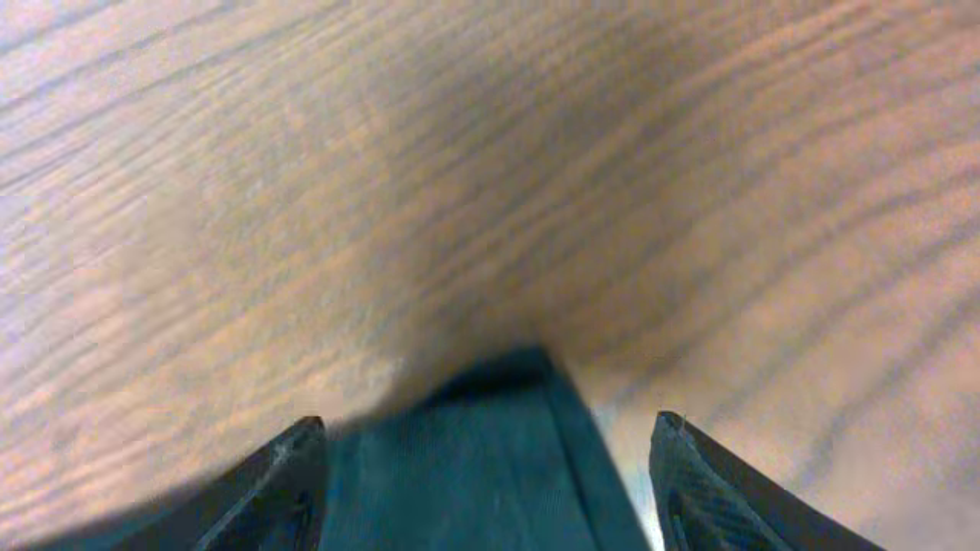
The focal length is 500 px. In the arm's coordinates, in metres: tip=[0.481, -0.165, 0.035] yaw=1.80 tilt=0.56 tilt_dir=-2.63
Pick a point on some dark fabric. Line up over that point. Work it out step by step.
Dark fabric: pixel (481, 473)
Where the gripper would land: (510, 418)
Offset right in the picture ≈ -0.009 m
Offset up in the picture ≈ -0.015 m
Picture right, in the arm's axes = (cos(yaw), sin(yaw)) = (cos(1.80), sin(1.80)) = (-0.227, 0.974)
Picture up, in the arm's axes = (-sin(yaw), cos(yaw)) = (-0.974, -0.227)
Move = offset right · picture right + offset up · picture up = -0.009 · (-0.227, 0.974) + (-0.015) · (-0.974, -0.227) = (0.017, -0.005) m
New position = tip + move = (0.481, -0.165) + (0.017, -0.005) = (0.498, -0.170) m
Distance to move = √(0.017² + (-0.005)²) = 0.018 m
Lined up already (within 0.02 m)? 0.018 < 0.02, so yes
